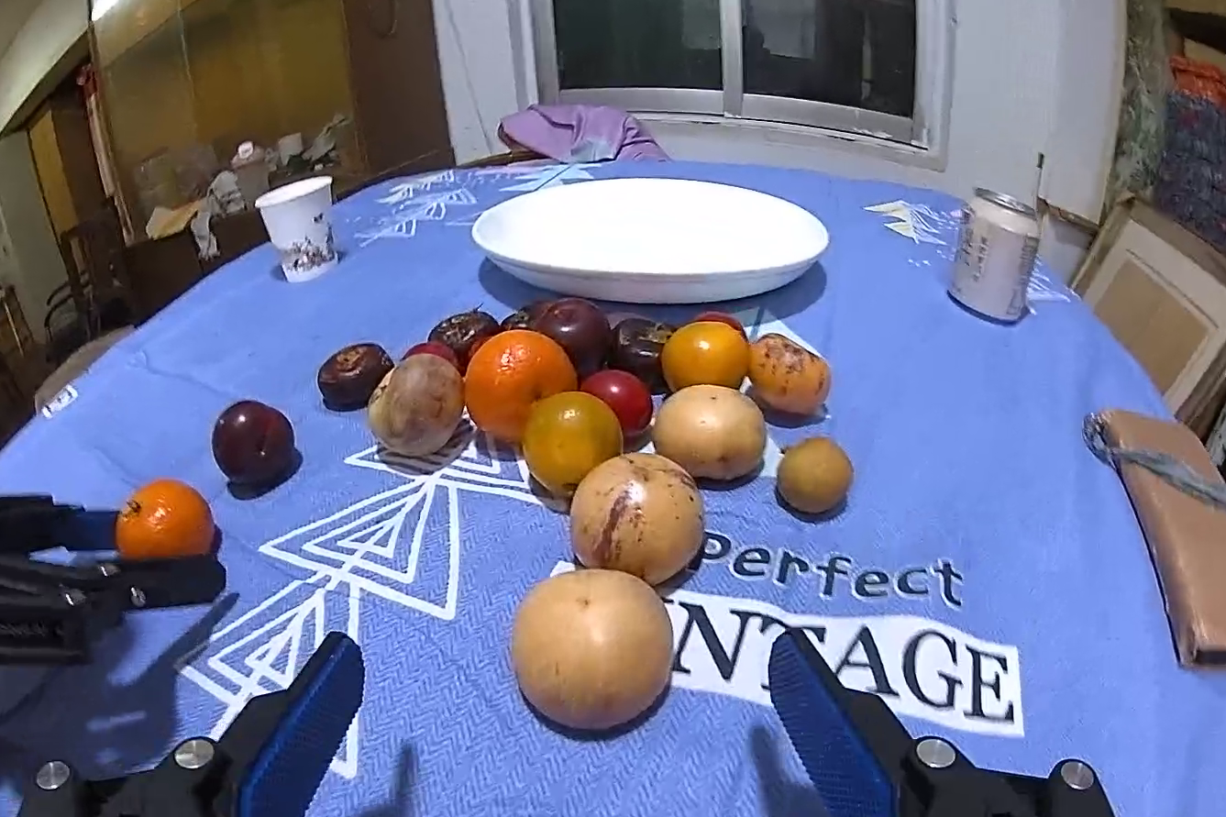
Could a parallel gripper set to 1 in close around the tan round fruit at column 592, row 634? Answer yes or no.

No

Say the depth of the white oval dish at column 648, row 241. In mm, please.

410 mm

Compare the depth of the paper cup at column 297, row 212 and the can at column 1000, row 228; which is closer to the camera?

The can

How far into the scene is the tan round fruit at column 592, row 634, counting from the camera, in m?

0.136 m

